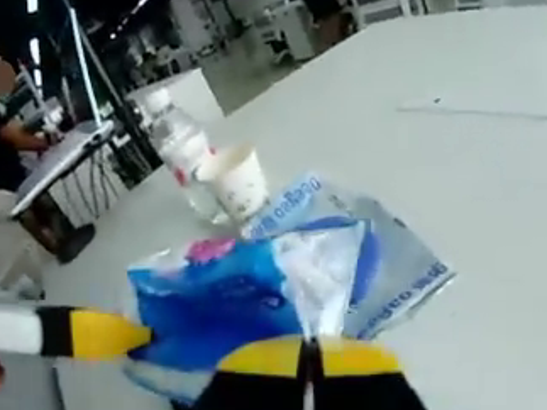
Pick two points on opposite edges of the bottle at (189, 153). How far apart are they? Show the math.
Physical size ≈ 5.4 cm
Endpoints: (168, 167), (207, 142)
Apparent size = √((207 - 168)² + (167 - 142)²) = 46 px
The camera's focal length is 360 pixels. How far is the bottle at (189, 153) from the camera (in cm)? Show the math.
Distance from the camera = focal length · physical size / apparent size = 360 · 5.4 / 46 = 42.3 cm
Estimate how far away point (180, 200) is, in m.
0.548
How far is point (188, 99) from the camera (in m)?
2.067
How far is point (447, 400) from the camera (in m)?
0.167
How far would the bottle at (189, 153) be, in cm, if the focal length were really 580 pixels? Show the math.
Distance from the camera = focal length · physical size / apparent size = 580 · 5.4 / 46 = 68.1 cm
